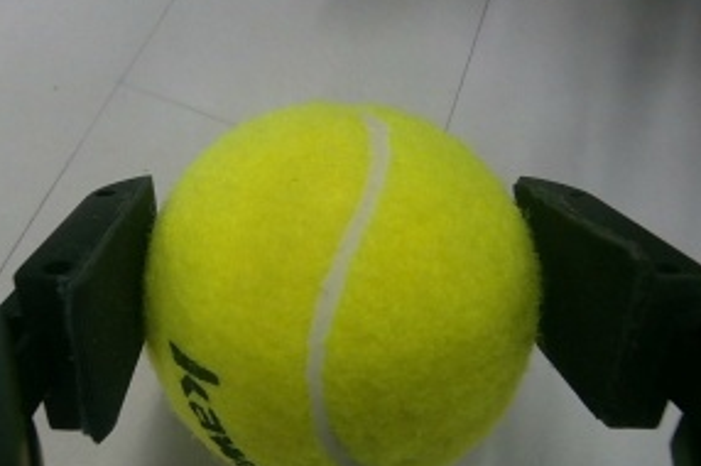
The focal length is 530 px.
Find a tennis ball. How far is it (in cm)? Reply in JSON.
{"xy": [339, 315], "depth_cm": 7.1}
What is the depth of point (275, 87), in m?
0.158
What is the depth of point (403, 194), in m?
0.072
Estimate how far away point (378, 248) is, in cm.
7.2
